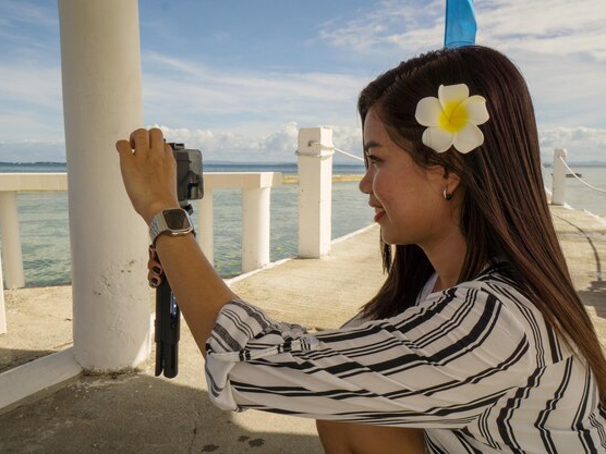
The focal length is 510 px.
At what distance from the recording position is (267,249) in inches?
220

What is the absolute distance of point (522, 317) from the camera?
89cm

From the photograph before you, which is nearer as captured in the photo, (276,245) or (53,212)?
(276,245)

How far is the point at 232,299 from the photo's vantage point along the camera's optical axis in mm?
987

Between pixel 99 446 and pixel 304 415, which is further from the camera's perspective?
pixel 99 446

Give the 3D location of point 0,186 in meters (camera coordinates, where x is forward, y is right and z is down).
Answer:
(4.49, -2.63, -0.35)

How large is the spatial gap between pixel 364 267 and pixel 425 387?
4.72 meters

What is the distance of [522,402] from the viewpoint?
0.97m

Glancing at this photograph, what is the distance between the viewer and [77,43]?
246 centimetres

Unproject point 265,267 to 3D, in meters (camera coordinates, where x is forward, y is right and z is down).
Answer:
(5.48, -0.40, 0.43)

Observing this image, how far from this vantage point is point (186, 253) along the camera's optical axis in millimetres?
1042

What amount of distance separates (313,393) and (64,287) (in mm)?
4317

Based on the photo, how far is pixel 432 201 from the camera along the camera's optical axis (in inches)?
43.2

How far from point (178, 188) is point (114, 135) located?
4.24 ft

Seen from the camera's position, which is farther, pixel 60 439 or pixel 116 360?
pixel 116 360

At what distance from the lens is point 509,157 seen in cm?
102

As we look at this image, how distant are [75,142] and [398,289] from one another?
1.80 meters

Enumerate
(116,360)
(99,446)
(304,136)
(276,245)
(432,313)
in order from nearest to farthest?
(432,313)
(99,446)
(116,360)
(304,136)
(276,245)

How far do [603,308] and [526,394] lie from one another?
3.60m

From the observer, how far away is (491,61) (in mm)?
1060

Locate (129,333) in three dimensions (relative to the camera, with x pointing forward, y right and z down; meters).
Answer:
(2.77, -0.94, 0.58)

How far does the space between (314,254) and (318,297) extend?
5.22 feet

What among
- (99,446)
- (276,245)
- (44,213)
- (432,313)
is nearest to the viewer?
(432,313)
